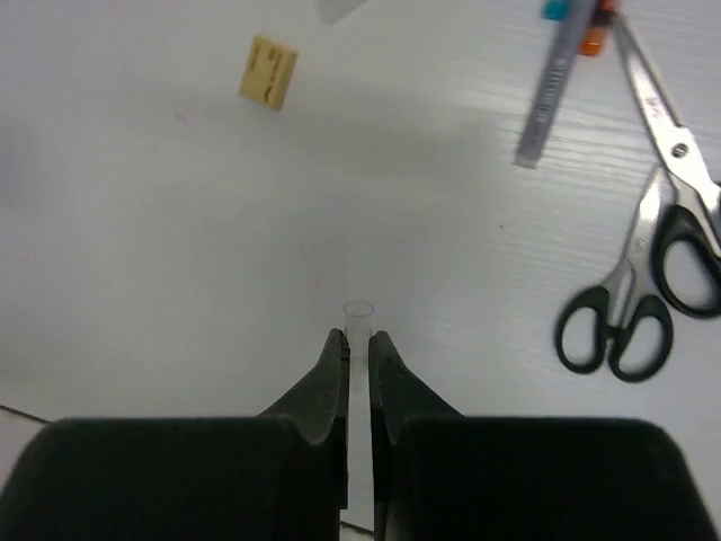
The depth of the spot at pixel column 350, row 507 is 31.9cm.
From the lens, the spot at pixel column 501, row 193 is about 23.7cm away.
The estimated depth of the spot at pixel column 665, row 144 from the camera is 21.2cm.
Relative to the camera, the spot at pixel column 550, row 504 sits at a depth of 3.0cm.
